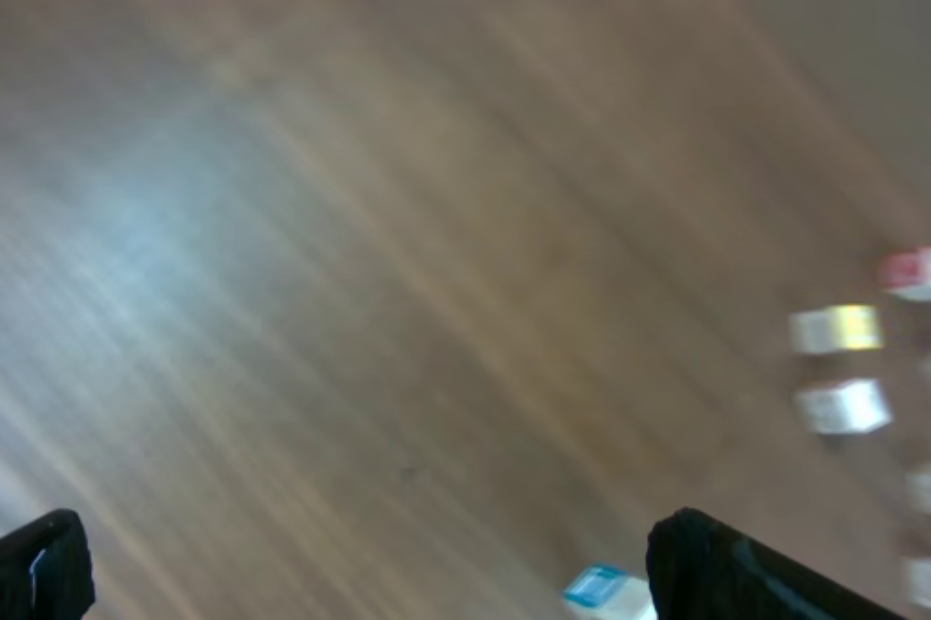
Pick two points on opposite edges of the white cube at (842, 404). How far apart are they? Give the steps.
Real size ≈ 3.5 cm
Opposite edges: (839, 381), (846, 433)
Apparent size = sqrt((846 - 839)^2 + (433 - 381)^2) = 52 px
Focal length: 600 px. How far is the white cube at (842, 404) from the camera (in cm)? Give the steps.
Distance = focal length * real size / apparent size = 600 * 3.5 / 52 = 40.4 cm
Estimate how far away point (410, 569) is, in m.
0.32
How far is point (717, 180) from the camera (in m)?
0.43
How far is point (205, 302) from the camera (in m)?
0.32
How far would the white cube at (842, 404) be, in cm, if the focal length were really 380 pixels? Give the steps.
Distance = focal length * real size / apparent size = 380 * 3.5 / 52 = 25.6 cm
